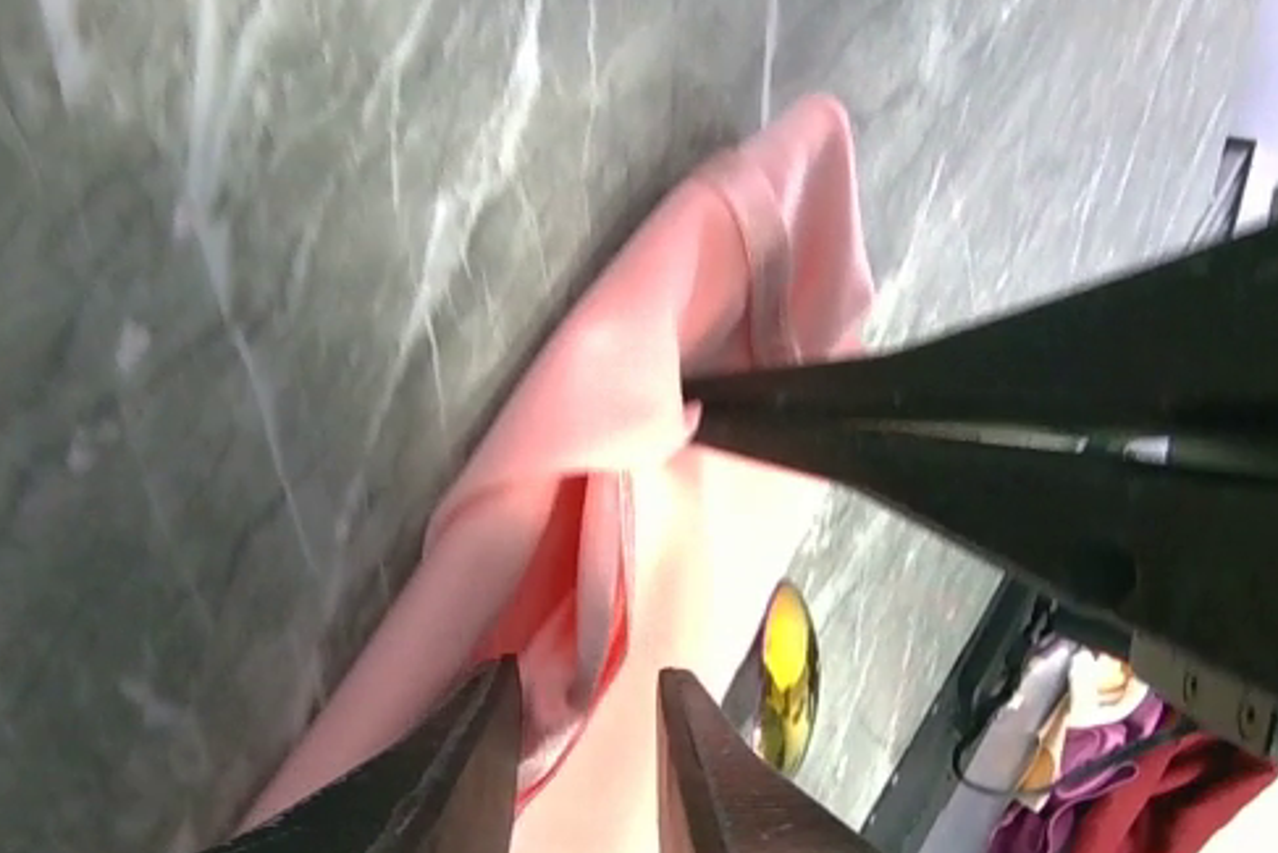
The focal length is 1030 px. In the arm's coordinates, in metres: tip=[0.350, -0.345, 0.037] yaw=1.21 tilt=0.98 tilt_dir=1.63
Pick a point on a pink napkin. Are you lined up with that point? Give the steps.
Pink napkin: pixel (604, 549)
Spot straight below the gripper: (530, 658)
Gap right in the picture ≈ 0.012 m
Gap up in the picture ≈ 0.015 m
Picture right, in the arm's axes = (cos(yaw), sin(yaw)) = (cos(1.21), sin(1.21)) = (0.353, 0.936)
Picture up, in the arm's axes = (-sin(yaw), cos(yaw)) = (-0.936, 0.353)
Move = gap right * picture right + gap up * picture up = 0.012 * (0.353, 0.936) + 0.015 * (-0.936, 0.353) = (-0.010, 0.017) m
Goal = tip + move = (0.350, -0.345) + (-0.010, 0.017) = (0.340, -0.328) m
Length of the move = sqrt((-0.010)^2 + 0.017^2) = 0.01972 m
Lined up (within 0.02 m)? 0.01972 < 0.02, so yes
